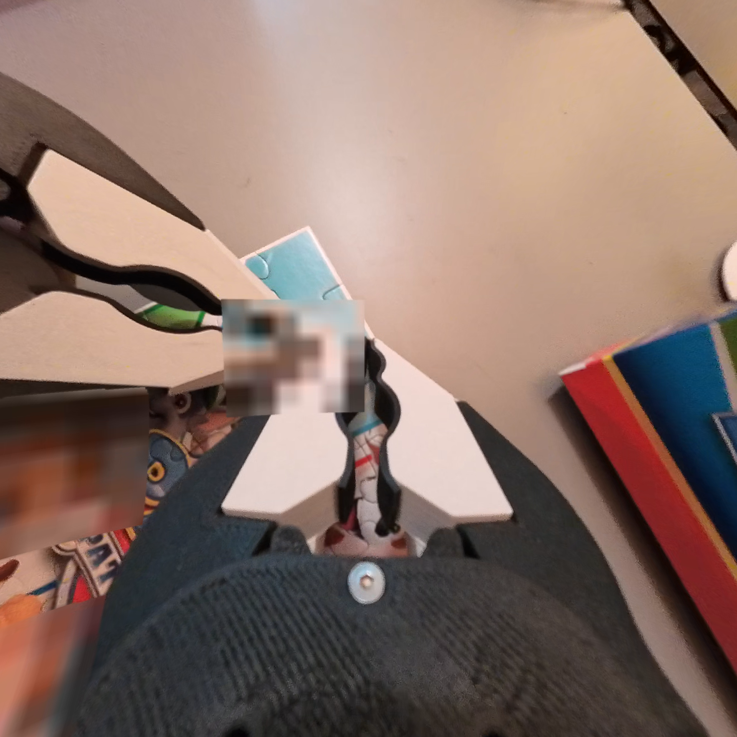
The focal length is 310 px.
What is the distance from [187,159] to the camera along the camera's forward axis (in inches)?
6.98

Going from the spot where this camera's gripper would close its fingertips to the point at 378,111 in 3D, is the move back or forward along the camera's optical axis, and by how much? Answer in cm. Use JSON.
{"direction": "forward", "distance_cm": 3.3}

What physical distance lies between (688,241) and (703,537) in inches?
6.08

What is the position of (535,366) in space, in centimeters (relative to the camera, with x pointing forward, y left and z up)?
(15.7, -8.5, 0.1)

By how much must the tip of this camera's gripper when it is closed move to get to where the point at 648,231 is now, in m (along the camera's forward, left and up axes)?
(0.020, -0.156, 0.062)

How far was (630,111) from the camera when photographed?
0.614 ft

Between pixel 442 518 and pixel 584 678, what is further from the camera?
pixel 442 518

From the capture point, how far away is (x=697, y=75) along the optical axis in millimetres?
198

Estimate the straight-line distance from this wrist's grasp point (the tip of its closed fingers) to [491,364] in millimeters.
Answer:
64

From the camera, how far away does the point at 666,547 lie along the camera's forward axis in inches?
4.95

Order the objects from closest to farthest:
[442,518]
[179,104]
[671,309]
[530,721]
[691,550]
[530,721], [442,518], [691,550], [671,309], [179,104]

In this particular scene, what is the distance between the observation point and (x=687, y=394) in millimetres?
104

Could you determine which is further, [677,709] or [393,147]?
[393,147]

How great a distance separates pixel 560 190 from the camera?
17.6 centimetres

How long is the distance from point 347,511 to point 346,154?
0.190 meters

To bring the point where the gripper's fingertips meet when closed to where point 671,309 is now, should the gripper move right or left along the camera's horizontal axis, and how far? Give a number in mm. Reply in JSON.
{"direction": "right", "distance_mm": 160}

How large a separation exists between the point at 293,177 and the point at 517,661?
21.0 cm

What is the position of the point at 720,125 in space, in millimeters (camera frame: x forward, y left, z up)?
(192, -219, 151)

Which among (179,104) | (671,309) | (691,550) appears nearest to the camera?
(691,550)

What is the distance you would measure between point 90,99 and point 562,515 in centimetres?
30.4

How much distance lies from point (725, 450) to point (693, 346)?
35 millimetres

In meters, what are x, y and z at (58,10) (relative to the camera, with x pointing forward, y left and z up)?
(0.196, 0.196, 0.227)

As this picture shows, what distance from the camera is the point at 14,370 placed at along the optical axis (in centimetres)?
7.8

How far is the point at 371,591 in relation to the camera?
0.053 m

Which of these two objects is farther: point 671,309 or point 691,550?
point 671,309

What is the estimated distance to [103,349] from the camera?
0.090 meters

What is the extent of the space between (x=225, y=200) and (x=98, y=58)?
0.425 feet
